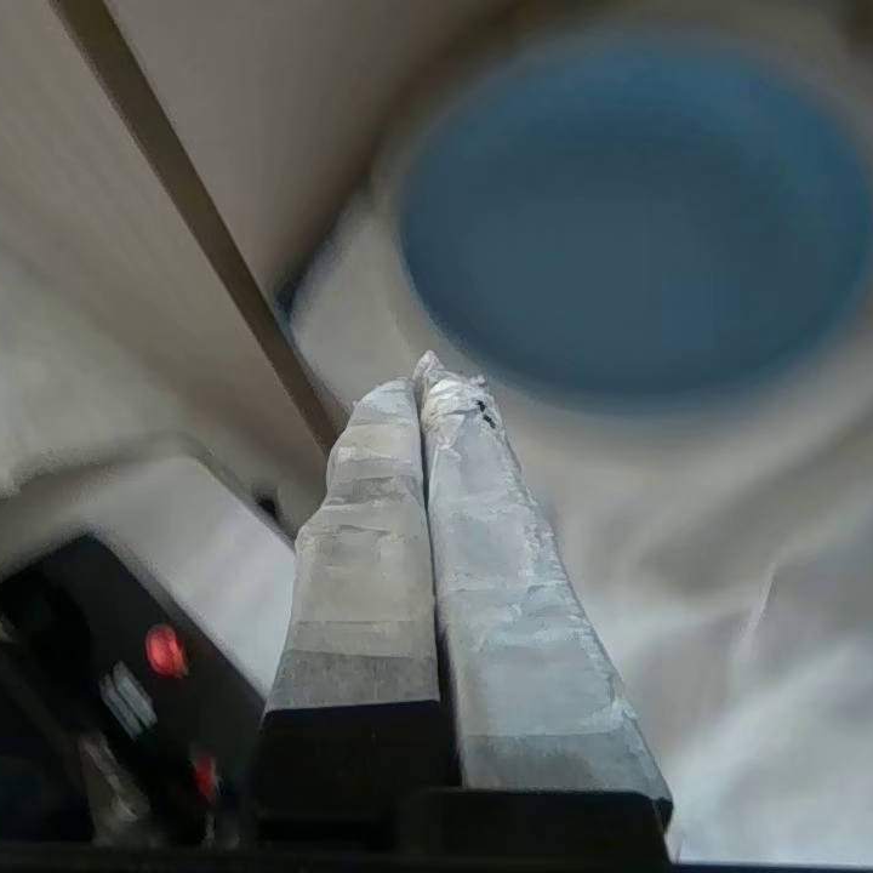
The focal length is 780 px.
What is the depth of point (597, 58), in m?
0.39
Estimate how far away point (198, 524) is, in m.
0.62
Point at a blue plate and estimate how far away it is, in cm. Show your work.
Pixel: (639, 222)
Edges: (403, 255), (872, 190)
Span in the image = √((872 - 403)² + (255 - 190)²) = 473 px
Actual span ≈ 20.4 cm
Depth = focal length · actual span / span in the image = 780 · 20.4 / 473 = 33.6 cm
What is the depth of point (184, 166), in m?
0.33
